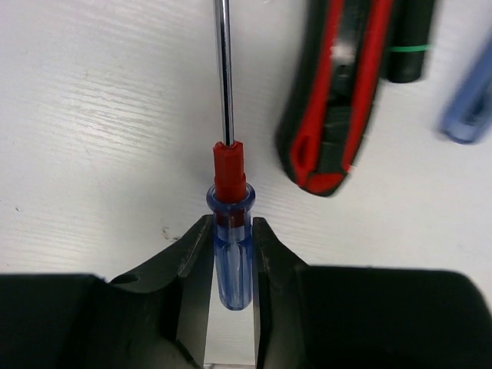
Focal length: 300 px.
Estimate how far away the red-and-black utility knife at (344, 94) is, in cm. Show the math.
Physical size ≈ 3.4 cm
Opposite edges: (294, 82), (372, 102)
Apparent size = √((372 − 294)² + (102 − 82)²) = 81 px
Depth = focal length × physical size / apparent size = 300 × 3.4 / 81 = 12.6 cm
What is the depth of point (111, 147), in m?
0.144
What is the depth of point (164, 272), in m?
0.079
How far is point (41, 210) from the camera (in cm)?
15.7
